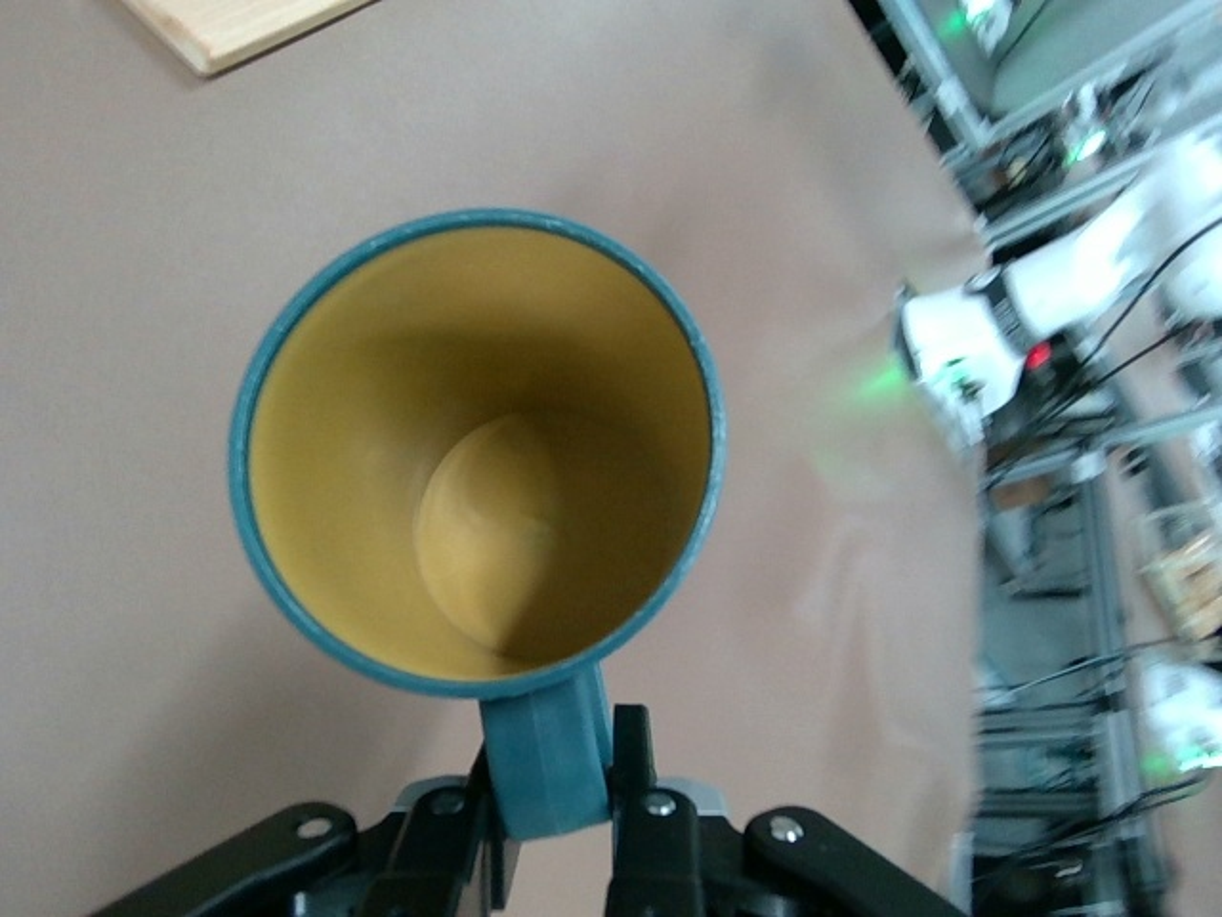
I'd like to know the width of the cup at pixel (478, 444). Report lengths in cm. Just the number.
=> 8.1
